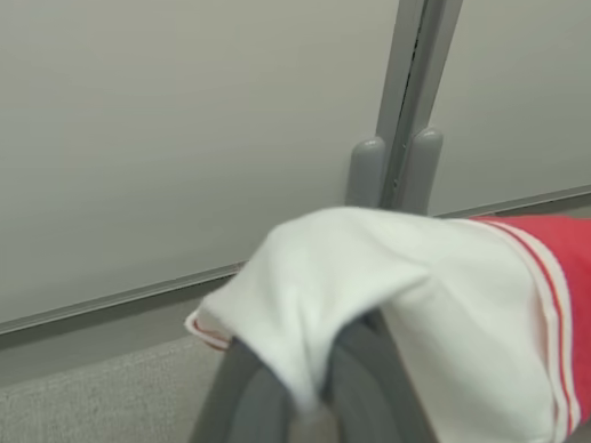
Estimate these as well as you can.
Question: Depth of point (119, 377) from the viewer? Give it in cm. Number only.
Answer: 28.7

Question: Measure the straight-line distance from point (45, 397) to point (52, 439). Give it in cm. Number only.
Answer: 2.4

Question: How far into the scene is point (52, 439), counting from the camera? Give it in cm. Number only.
Answer: 26.2

Question: What's the camera depth reading for point (45, 397)? Give it in cm. Number only.
Answer: 27.9

